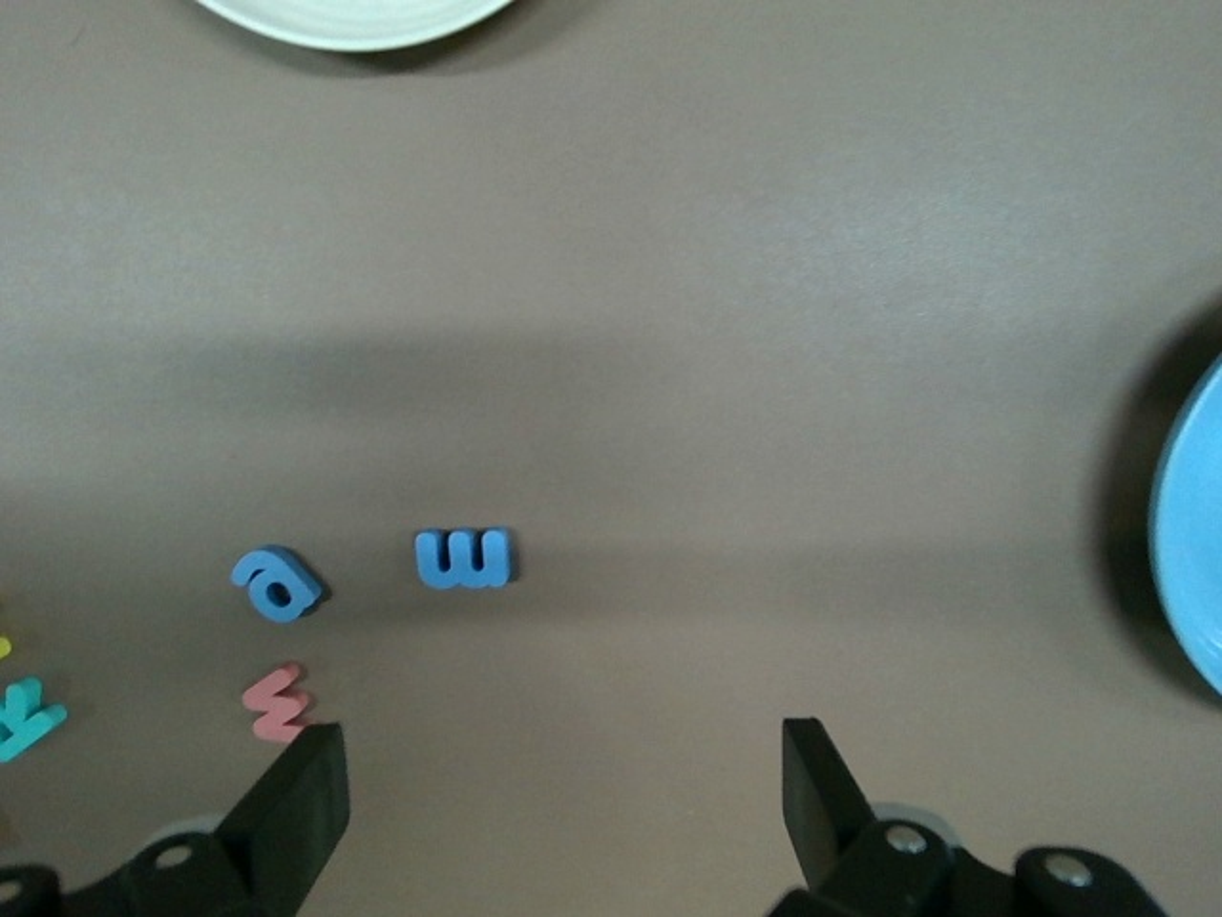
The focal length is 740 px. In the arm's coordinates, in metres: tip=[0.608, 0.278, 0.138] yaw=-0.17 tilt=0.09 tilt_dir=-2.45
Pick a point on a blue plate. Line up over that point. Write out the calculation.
Blue plate: pixel (1192, 554)
Spot straight below the gripper: (604, 544)
Gap right in the image ~ 0.230 m
Gap up in the image ~ -0.001 m
Image right, in the arm's axes = (cos(yaw), sin(yaw)) = (cos(-0.17), sin(-0.17)) = (0.986, -0.169)
Image up, in the arm's axes = (-sin(yaw), cos(yaw)) = (0.169, 0.986)
Move = gap right * image right + gap up * image up = 0.230 * (0.986, -0.169) + (-0.001) * (0.169, 0.986) = (0.227, -0.040) m
New position = tip + move = (0.608, 0.278) + (0.227, -0.040) = (0.835, 0.238) m
Distance to move = sqrt(0.227**2 + (-0.040)**2) = 0.230 m
Lined up to begin with (within 0.02 m)? 0.230 >= 0.02, so no
